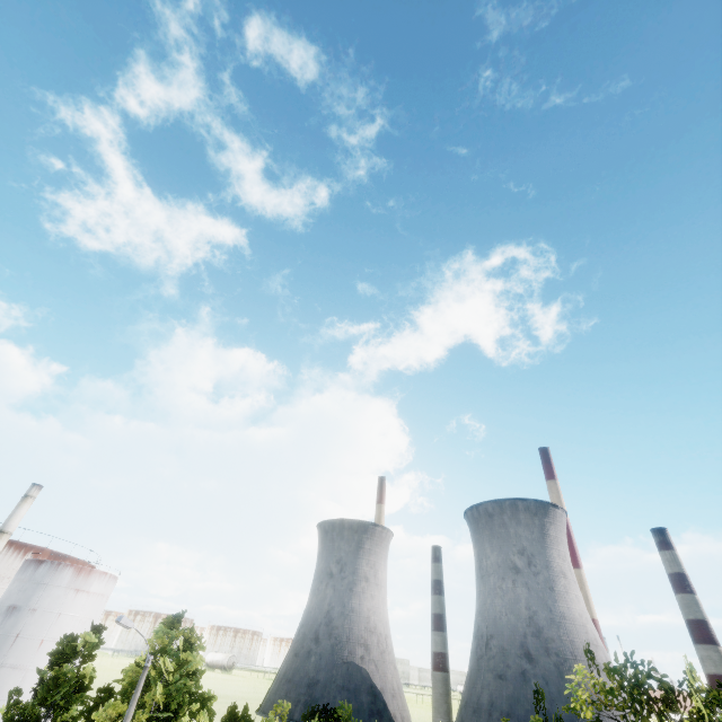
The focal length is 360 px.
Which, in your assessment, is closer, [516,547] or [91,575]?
[91,575]

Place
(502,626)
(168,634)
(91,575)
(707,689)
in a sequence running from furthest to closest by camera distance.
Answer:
(502,626) → (91,575) → (168,634) → (707,689)

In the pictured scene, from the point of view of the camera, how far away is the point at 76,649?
93.2 ft

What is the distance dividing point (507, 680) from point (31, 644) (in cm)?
7407

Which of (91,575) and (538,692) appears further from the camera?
(91,575)

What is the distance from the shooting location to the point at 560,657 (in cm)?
6469

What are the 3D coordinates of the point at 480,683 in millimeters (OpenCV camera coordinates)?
(22460, 60780, 68125)

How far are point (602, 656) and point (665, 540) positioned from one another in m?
25.9

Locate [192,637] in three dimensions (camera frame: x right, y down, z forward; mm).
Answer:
(-10753, 17657, 23016)

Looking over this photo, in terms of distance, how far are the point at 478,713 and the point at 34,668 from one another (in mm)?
69301

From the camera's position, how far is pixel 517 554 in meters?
78.9

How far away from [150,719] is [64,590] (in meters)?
45.2

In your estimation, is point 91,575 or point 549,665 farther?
point 549,665

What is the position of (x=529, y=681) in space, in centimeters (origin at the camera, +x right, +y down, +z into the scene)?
(2946, 5607, 6306)

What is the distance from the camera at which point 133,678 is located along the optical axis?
2166 centimetres

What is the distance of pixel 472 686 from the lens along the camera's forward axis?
69.6m

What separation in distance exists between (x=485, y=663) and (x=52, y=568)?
76039 millimetres

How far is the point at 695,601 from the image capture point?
2635 inches

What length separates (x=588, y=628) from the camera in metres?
70.2

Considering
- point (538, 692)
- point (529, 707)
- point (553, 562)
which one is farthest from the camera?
point (553, 562)

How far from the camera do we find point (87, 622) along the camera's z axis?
5178cm

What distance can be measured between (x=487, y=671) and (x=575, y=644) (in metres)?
17.0

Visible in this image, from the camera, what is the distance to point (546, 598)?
72312 millimetres
